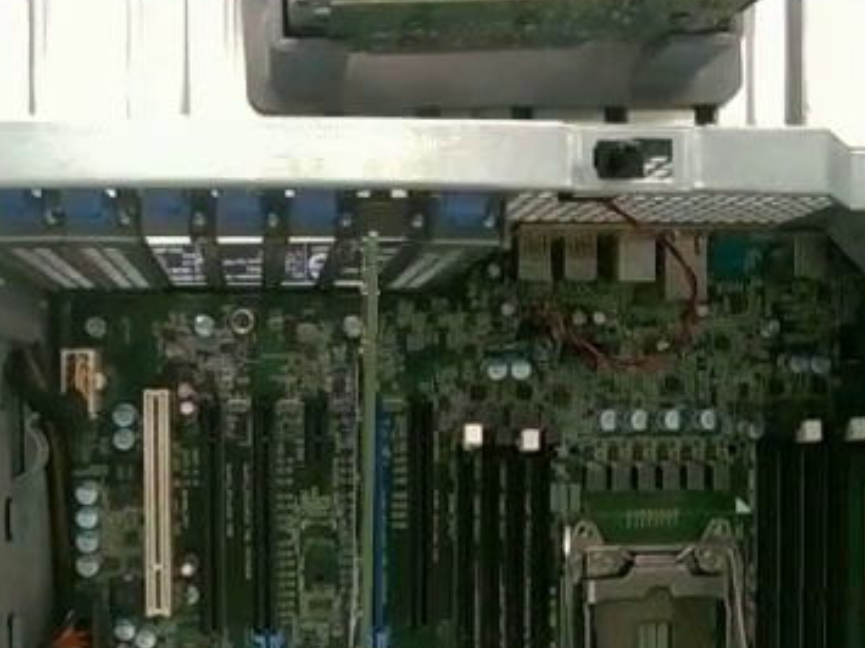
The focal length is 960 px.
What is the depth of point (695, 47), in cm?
36.7
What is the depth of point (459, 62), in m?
0.39
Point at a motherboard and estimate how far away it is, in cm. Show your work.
Position in the image: (603, 588)
Endpoints: (68, 558), (862, 563)
Size in pixels = √((862 - 68)² + (563 - 558)²) = 794 px
True size ≈ 32.1 cm
Depth = focal length · true size / size in pixels = 960 · 32.1 / 794 = 38.8 cm
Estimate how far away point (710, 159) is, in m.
0.23
